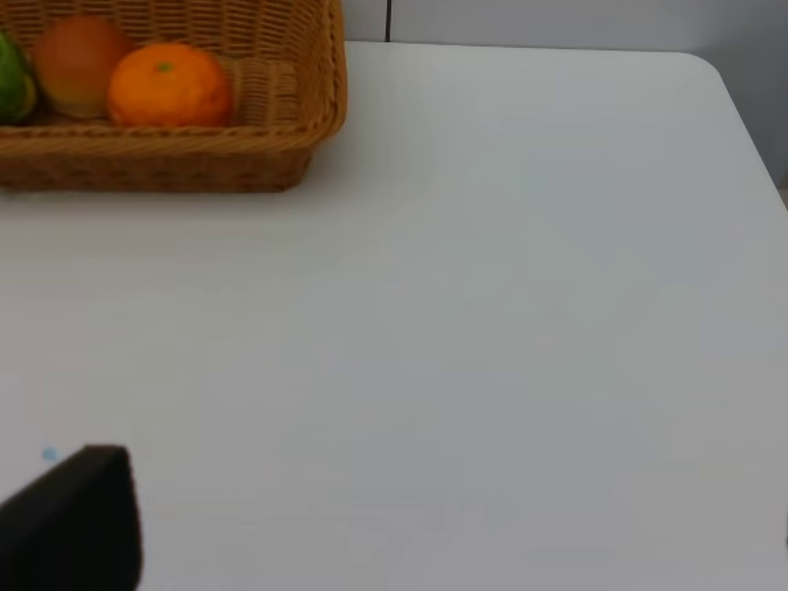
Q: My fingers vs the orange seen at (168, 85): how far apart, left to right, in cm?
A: left: 16.4
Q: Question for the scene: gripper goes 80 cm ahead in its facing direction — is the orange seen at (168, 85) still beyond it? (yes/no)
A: No
